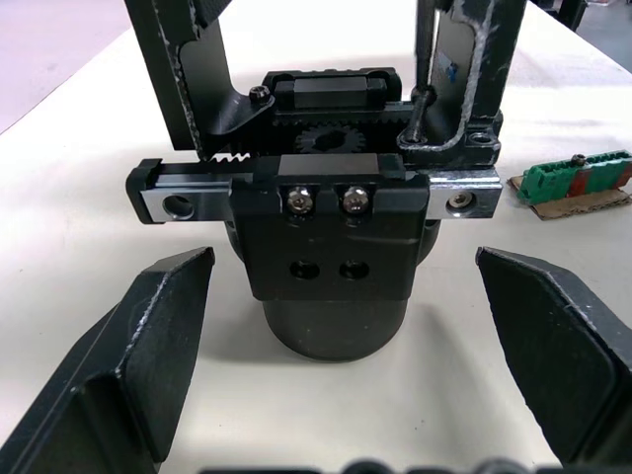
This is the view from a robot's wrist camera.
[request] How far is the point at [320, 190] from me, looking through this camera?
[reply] 71 mm.
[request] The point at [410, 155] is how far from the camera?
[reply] 78 mm.
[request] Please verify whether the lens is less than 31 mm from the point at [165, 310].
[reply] No.
